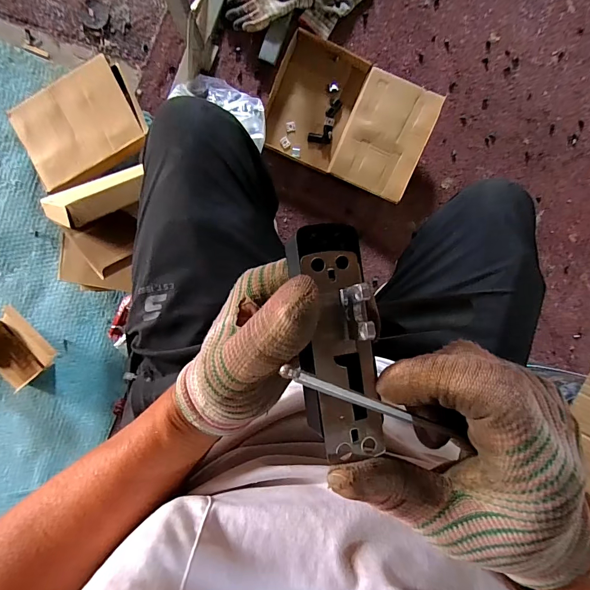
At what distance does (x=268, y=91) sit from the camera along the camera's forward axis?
2.760 ft

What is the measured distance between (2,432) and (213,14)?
1.13 metres

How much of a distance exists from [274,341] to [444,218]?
1.386 ft

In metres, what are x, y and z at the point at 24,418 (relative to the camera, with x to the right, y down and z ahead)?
(-0.686, 0.314, 0.915)

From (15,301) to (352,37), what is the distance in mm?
1023

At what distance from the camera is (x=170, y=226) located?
1.166ft

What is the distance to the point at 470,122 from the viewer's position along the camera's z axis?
85.8cm

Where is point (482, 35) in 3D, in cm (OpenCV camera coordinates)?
(45.3, -62.6, 84.9)

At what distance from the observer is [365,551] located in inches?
7.54

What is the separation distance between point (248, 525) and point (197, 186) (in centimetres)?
30.2

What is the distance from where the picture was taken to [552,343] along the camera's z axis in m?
0.94

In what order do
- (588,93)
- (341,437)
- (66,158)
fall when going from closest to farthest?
(341,437) < (66,158) < (588,93)

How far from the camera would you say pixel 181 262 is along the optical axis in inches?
13.76

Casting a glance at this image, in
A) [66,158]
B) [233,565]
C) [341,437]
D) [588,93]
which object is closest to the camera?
[341,437]

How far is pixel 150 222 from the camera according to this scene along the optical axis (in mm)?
370

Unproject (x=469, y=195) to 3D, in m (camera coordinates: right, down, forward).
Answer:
(0.243, -0.139, 0.487)

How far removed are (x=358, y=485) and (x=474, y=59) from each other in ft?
3.43

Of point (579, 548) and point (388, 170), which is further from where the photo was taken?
point (388, 170)

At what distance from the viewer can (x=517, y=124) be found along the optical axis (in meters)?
0.87

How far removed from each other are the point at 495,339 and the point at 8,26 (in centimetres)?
115.8

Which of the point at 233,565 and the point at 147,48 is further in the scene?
the point at 147,48

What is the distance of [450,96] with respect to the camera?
33.71 inches

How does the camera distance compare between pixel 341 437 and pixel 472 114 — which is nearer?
pixel 341 437
